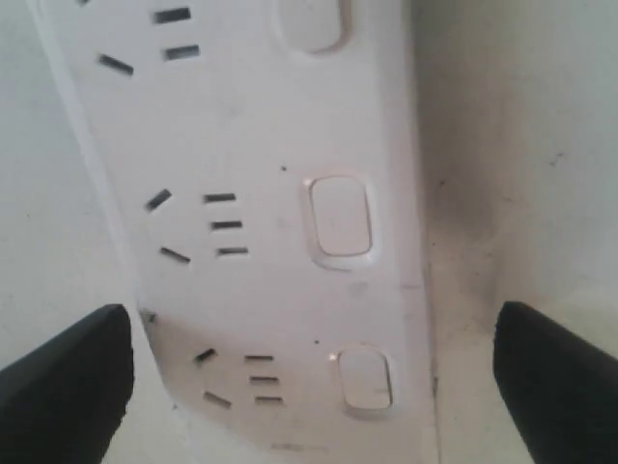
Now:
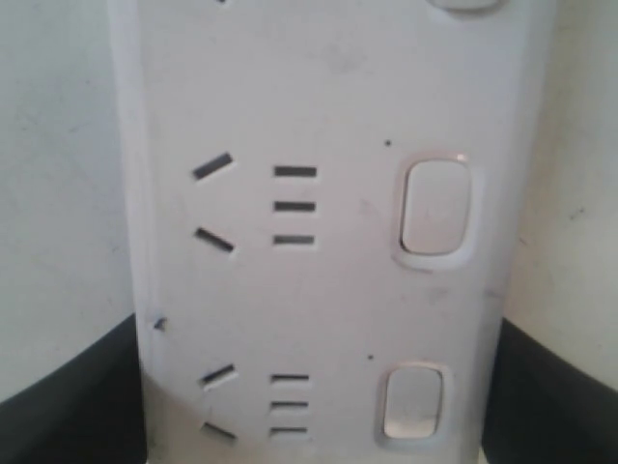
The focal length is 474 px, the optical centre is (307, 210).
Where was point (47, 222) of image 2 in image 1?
[122, 277]
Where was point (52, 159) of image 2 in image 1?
[107, 232]
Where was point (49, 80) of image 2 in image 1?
[84, 179]
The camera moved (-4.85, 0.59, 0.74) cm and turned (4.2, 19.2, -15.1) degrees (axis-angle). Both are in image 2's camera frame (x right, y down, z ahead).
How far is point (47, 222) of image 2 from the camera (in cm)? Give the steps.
Match in image 1: (122, 277)
Lens distortion: small
Corrected for the turn = (122, 277) rotated by (-4.2, -19.2, 15.1) degrees = (-120, 245)
Disparity in x = -120 - 47 = -167 px
Pixels from centre = -120 - 307 = -427 px
Depth = (focal length * move right - pixels from centre * move ahead) / disparity = (474 * (-4.85) - (-427) * 0.74) / (-167) = (-2298.9 - (-315.98)) / (-167) = -1982.92 / (-167) = 11.9 cm
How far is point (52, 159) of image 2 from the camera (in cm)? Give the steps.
Match in image 1: (107, 232)
Lens distortion: small
Corrected for the turn = (107, 232) rotated by (-4.2, -19.2, 15.1) degrees = (-123, 186)
Disparity in x = -123 - 52 = -175 px
Pixels from centre = -123 - 307 = -430 px
Depth = (focal length * move right - pixels from centre * move ahead) / disparity = (474 * (-4.85) - (-430) * 0.74) / (-175) = (-2298.9 - (-318.2)) / (-175) = -1980.7 / (-175) = 11.3 cm
